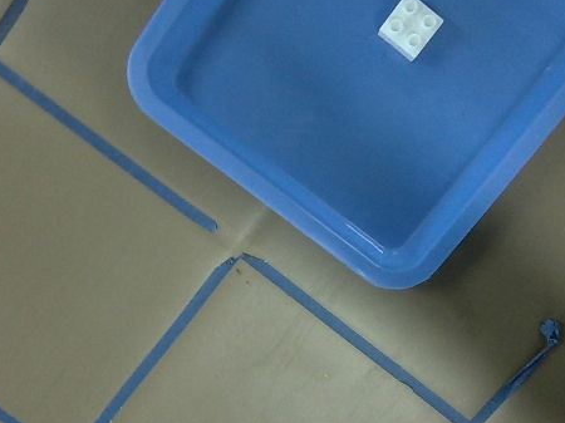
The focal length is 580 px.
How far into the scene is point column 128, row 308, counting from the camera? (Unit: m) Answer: Estimated at 0.472 meters.
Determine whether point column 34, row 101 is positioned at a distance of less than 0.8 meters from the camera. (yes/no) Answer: Yes
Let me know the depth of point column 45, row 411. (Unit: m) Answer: About 0.488 meters from the camera.
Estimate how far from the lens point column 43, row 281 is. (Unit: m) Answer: 0.475 meters from the camera.
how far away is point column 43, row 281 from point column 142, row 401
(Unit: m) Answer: About 0.125 meters, straight-line.
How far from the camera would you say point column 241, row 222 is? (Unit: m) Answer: Somewhere near 0.455 meters.
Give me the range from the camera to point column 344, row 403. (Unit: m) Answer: About 0.464 meters.
